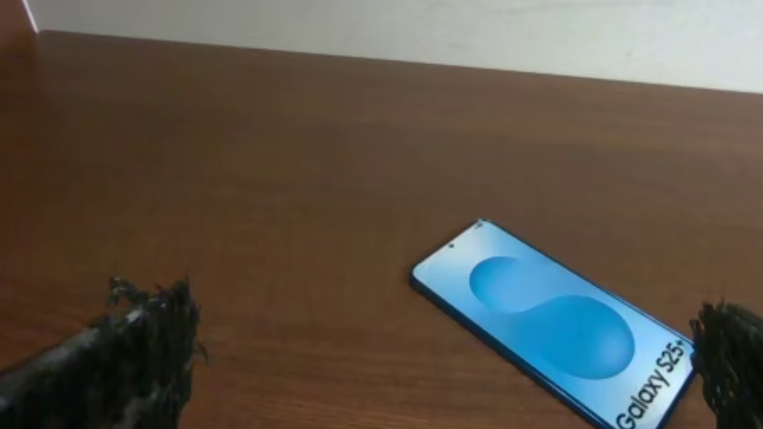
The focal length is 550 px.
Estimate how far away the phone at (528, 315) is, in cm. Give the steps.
Physical size: about 15.8 cm
Edges: (428, 256), (675, 402)
Size in the image = sqrt((675 - 428)^2 + (402 - 256)^2) = 287 px
Depth = focal length * physical size / size in the image = 550 * 15.8 / 287 = 30.3 cm
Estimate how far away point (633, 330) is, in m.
0.302
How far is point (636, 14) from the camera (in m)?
0.582
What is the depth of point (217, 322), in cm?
30.3
